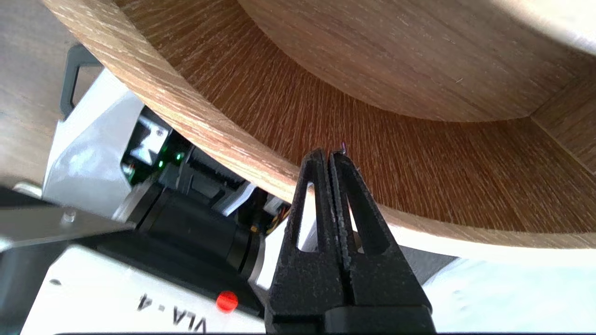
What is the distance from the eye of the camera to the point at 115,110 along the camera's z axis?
50.6 cm

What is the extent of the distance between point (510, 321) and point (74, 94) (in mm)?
797

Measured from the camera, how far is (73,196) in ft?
2.109

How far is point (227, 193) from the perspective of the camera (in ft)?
2.075

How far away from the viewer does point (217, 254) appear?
0.339 m

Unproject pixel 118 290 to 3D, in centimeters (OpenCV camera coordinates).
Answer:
(-14.4, 9.9, 24.5)

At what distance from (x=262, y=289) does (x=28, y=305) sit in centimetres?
20.1

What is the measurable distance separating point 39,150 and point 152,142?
1.875 ft

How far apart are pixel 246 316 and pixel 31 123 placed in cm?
91.0

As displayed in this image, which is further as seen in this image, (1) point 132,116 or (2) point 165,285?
(1) point 132,116

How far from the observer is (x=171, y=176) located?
654 millimetres

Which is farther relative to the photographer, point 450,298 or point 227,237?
point 450,298

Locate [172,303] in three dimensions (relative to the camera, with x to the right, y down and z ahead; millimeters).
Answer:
(-106, 116, 259)

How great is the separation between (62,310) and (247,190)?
41.4 centimetres

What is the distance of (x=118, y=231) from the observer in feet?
0.904

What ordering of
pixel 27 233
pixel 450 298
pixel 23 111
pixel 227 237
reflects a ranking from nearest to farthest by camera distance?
pixel 27 233, pixel 227 237, pixel 450 298, pixel 23 111

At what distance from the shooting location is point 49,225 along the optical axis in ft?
0.797

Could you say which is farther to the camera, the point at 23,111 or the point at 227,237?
the point at 23,111

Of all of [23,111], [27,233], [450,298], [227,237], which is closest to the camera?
[27,233]

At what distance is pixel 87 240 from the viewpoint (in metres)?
0.252

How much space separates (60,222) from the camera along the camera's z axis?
9.81 inches

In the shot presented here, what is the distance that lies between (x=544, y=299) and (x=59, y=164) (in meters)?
0.852

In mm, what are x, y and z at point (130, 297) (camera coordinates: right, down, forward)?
(-135, 105, 246)
